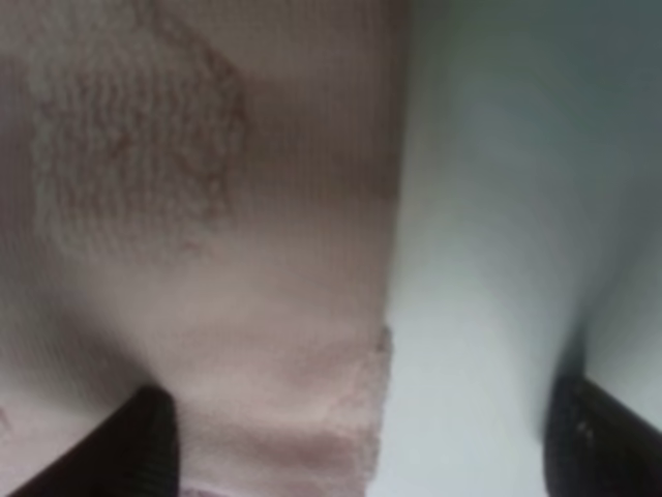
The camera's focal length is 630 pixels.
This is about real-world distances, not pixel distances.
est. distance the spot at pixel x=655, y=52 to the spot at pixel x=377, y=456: 3.4 inches
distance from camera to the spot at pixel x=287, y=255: 4.1 inches
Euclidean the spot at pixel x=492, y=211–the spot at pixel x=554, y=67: 0.9 inches
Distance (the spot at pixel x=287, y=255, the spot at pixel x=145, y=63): 1.4 inches
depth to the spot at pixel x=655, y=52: 3.5 inches
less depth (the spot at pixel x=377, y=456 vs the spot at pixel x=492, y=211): The spot at pixel x=492, y=211
